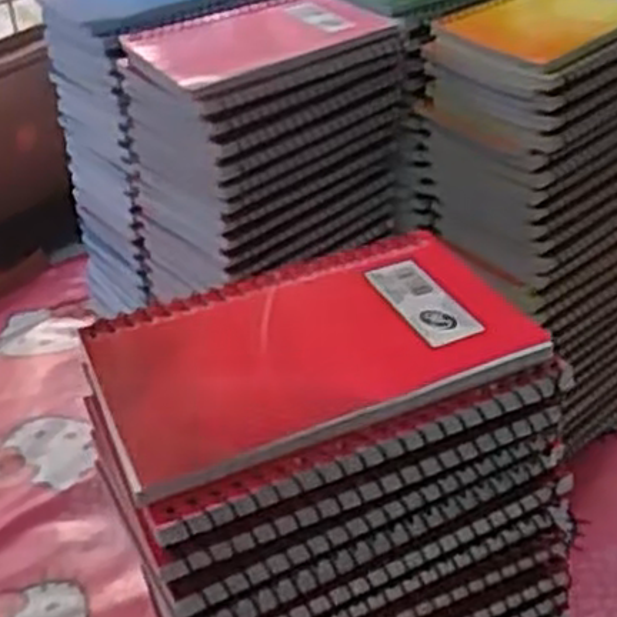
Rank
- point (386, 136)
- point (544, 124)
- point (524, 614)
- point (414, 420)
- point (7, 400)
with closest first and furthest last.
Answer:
1. point (414, 420)
2. point (524, 614)
3. point (544, 124)
4. point (386, 136)
5. point (7, 400)

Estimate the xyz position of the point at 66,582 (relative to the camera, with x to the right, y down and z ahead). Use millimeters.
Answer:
(-143, 161, 612)

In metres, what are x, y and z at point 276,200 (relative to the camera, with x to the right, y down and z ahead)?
(-0.017, -0.060, 0.552)

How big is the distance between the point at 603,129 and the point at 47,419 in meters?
0.434

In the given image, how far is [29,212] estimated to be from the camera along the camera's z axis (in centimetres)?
95.1

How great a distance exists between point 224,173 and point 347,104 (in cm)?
8.6

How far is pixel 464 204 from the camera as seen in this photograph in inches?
22.20

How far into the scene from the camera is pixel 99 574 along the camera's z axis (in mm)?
611

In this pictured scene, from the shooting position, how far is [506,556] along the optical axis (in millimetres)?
335

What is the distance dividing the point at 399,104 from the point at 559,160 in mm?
109

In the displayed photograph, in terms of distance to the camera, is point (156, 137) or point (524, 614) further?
point (156, 137)

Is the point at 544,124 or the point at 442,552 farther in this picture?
the point at 544,124

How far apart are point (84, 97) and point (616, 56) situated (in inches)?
12.48

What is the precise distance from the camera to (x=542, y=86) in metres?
0.490

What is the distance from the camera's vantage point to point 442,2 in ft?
1.931

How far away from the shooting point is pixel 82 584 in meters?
0.608

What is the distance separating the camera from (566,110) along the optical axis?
1.646ft

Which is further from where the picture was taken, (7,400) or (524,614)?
(7,400)

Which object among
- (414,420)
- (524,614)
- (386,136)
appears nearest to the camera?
(414,420)

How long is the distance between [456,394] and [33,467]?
0.467 meters

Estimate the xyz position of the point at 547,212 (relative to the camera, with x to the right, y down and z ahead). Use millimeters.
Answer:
(131, -53, 541)

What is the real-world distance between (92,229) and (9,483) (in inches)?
7.01

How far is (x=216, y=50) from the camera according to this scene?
0.542m
